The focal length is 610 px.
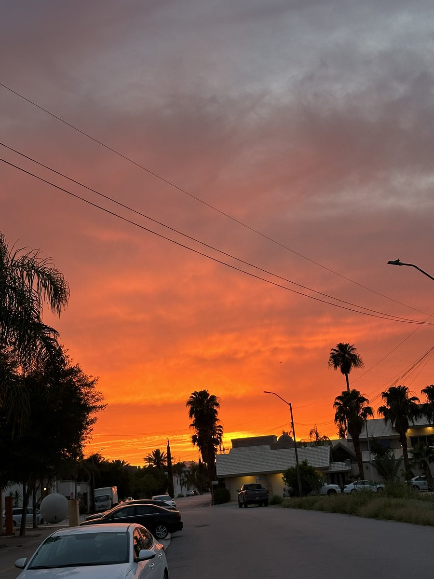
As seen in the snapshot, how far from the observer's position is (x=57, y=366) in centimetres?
1702

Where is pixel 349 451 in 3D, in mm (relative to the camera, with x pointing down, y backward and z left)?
(20195, -75875, -16523)

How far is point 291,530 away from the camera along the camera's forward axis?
22078mm

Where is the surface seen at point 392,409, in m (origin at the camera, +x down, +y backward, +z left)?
(12.30, -62.16, -17.97)

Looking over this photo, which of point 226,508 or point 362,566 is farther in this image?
point 226,508

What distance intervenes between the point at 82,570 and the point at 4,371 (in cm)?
1063

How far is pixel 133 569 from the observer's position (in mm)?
7648

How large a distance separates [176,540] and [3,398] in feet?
33.3

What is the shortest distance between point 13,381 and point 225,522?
17.9 metres

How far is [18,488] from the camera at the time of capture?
2608 inches

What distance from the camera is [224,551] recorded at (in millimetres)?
17375

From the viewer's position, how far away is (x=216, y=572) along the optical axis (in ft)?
43.8

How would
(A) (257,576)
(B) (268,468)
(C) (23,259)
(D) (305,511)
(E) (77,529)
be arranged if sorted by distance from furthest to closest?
1. (B) (268,468)
2. (D) (305,511)
3. (C) (23,259)
4. (A) (257,576)
5. (E) (77,529)

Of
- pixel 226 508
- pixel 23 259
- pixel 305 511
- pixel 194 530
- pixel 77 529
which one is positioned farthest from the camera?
pixel 226 508

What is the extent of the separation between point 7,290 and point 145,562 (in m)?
9.58

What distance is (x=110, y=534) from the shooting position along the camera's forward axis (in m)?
8.50

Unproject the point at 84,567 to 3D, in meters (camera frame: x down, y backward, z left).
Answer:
(3.47, -7.59, 1.66)

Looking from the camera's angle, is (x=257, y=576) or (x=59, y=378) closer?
(x=257, y=576)

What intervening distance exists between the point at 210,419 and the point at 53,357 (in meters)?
56.9

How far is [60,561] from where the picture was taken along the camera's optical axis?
7902mm

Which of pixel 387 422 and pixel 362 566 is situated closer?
pixel 362 566

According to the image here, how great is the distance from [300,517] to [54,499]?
70.3 ft

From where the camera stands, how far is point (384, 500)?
26.7 m
